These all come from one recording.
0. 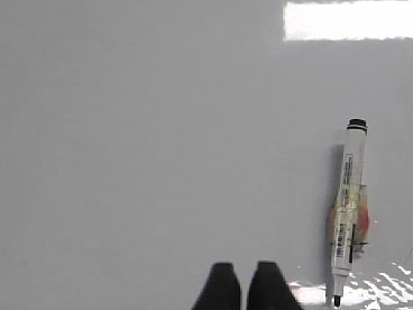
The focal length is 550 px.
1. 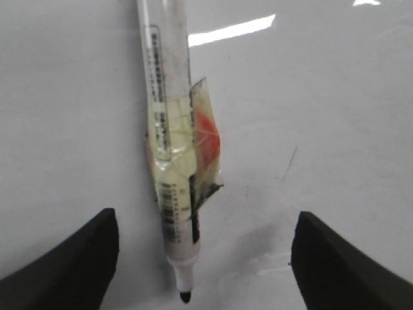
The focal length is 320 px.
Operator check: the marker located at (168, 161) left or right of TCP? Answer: Left
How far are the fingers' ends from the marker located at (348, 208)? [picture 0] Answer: ~29.5 cm
